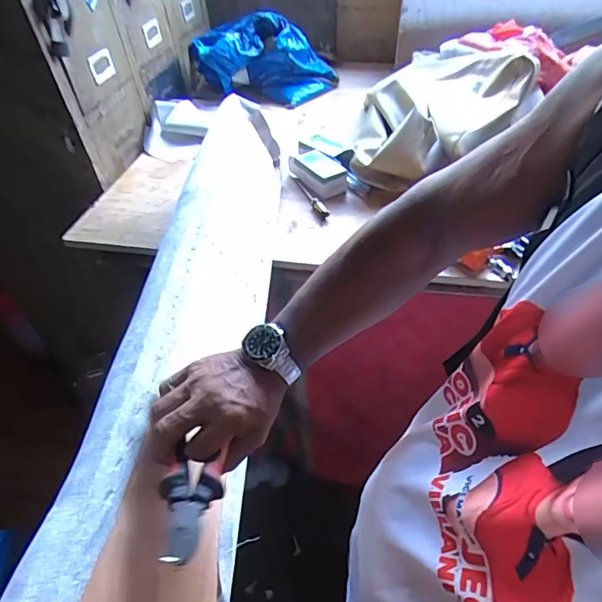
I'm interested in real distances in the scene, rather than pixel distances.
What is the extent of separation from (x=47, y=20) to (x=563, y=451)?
1.05 metres

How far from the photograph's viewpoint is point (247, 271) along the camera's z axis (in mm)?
723

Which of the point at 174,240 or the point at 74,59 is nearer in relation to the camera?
the point at 174,240

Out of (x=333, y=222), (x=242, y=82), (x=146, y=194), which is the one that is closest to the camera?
(x=333, y=222)

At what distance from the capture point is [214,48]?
1333 millimetres

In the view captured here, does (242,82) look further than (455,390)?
Yes

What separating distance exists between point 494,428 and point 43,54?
1013mm

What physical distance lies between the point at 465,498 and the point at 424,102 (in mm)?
968

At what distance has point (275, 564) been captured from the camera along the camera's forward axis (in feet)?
3.81

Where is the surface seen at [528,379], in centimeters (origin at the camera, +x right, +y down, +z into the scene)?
(12.8, 4.4, 25.1)

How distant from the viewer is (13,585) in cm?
30.9

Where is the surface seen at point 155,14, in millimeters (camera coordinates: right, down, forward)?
(-401, -788, 1248)

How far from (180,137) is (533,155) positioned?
1.04 m

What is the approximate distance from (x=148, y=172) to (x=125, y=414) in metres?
0.82

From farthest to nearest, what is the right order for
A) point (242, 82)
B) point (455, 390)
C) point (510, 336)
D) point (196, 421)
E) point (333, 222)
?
1. point (242, 82)
2. point (333, 222)
3. point (196, 421)
4. point (455, 390)
5. point (510, 336)

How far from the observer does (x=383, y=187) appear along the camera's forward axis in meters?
0.98

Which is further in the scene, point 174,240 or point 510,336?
point 174,240

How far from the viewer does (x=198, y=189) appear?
26.32 inches

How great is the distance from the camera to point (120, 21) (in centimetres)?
112.3

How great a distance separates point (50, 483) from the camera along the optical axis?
1.47 metres

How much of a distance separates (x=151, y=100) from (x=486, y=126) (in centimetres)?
85.3

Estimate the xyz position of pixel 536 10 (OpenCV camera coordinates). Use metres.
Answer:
(0.656, -0.810, 1.254)

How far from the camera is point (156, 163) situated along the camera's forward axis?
1.11 metres
